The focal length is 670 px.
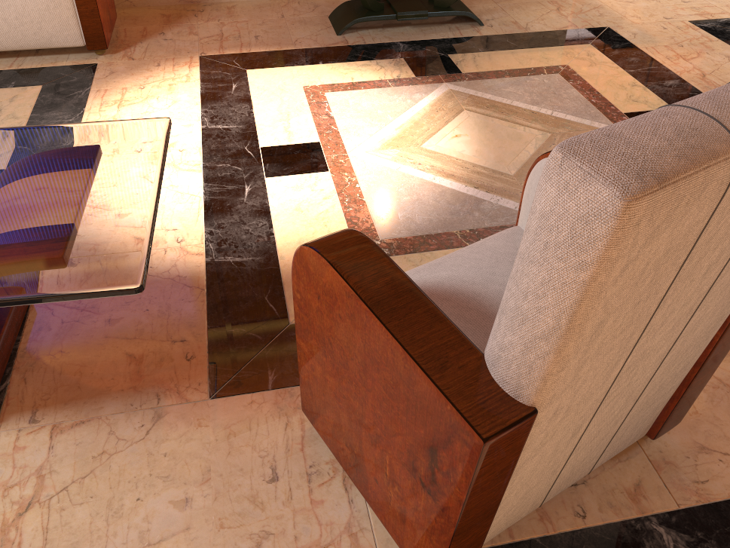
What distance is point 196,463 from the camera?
153 centimetres

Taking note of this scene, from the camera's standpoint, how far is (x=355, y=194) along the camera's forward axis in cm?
241

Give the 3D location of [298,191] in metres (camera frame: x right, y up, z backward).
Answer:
(-0.24, 0.30, -2.41)

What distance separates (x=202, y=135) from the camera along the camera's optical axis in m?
2.74

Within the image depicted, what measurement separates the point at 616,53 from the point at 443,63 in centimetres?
93

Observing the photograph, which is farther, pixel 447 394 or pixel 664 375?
pixel 664 375

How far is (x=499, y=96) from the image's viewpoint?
9.99 feet

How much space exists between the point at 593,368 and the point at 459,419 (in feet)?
0.68

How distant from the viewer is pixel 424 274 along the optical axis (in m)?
1.48

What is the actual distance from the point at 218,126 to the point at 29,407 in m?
1.51

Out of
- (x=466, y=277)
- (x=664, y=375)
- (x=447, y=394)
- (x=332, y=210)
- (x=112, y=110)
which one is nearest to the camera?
(x=447, y=394)

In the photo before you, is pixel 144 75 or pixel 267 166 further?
pixel 144 75

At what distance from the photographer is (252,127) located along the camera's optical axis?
280cm

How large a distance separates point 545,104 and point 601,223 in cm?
245

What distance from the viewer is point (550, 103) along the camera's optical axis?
299 centimetres

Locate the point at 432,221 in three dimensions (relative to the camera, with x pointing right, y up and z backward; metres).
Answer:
(0.23, 0.18, -2.27)

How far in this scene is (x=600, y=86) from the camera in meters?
3.14

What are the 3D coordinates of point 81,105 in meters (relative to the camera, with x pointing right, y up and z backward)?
(-1.27, 0.75, -2.95)

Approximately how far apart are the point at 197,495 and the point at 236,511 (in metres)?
0.10

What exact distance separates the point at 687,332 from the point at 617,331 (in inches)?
11.6

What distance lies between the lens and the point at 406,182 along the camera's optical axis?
8.10 ft

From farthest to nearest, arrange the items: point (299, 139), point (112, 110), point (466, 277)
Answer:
point (112, 110)
point (299, 139)
point (466, 277)
